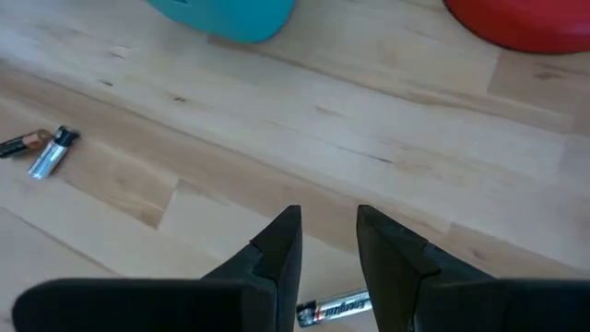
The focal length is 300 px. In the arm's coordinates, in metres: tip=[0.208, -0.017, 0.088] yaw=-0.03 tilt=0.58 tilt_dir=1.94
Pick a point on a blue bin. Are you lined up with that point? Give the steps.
Blue bin: pixel (244, 21)
Where the gripper would land: (350, 221)
Offset right in the image ≈ -0.062 m
Offset up in the image ≈ 0.130 m
Image right, in the arm's axes = (cos(yaw), sin(yaw)) = (cos(-0.03), sin(-0.03)) = (1.000, -0.030)
Image up, in the arm's axes = (-sin(yaw), cos(yaw)) = (0.030, 1.000)
Move = offset right × image right + offset up × image up = -0.062 × (1.000, -0.030) + 0.130 × (0.030, 1.000) = (-0.058, 0.132) m
Goal = tip + move = (0.208, -0.017) + (-0.058, 0.132) = (0.150, 0.115) m
Distance to move = √((-0.058)² + 0.132²) = 0.144 m
Lined up (within 0.02 m)? 0.144 ≥ 0.02, so no
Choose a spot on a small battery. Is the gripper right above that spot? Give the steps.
Small battery: pixel (29, 142)
Where the gripper would land: (350, 221)
Offset right in the image ≈ -0.269 m
Offset up in the image ≈ 0.066 m
Image right, in the arm's axes = (cos(yaw), sin(yaw)) = (cos(-0.03), sin(-0.03)) = (1.000, -0.030)
Image up, in the arm's axes = (-sin(yaw), cos(yaw)) = (0.030, 1.000)
Move = offset right × image right + offset up × image up = -0.269 × (1.000, -0.030) + 0.066 × (0.030, 1.000) = (-0.267, 0.074) m
Goal = tip + move = (0.208, -0.017) + (-0.267, 0.074) = (-0.059, 0.057) m
Distance to move = √((-0.267)² + 0.074²) = 0.277 m
Lined up (within 0.02 m)? 0.277 ≥ 0.02, so no
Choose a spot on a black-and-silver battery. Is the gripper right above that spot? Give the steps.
Black-and-silver battery: pixel (66, 136)
Where the gripper would land: (350, 221)
Offset right in the image ≈ -0.234 m
Offset up in the image ≈ 0.069 m
Image right, in the arm's axes = (cos(yaw), sin(yaw)) = (cos(-0.03), sin(-0.03)) = (1.000, -0.030)
Image up, in the arm's axes = (-sin(yaw), cos(yaw)) = (0.030, 1.000)
Move = offset right × image right + offset up × image up = -0.234 × (1.000, -0.030) + 0.069 × (0.030, 1.000) = (-0.232, 0.076) m
Goal = tip + move = (0.208, -0.017) + (-0.232, 0.076) = (-0.024, 0.059) m
Distance to move = √((-0.232)² + 0.076²) = 0.244 m
Lined up (within 0.02 m)? 0.244 ≥ 0.02, so no
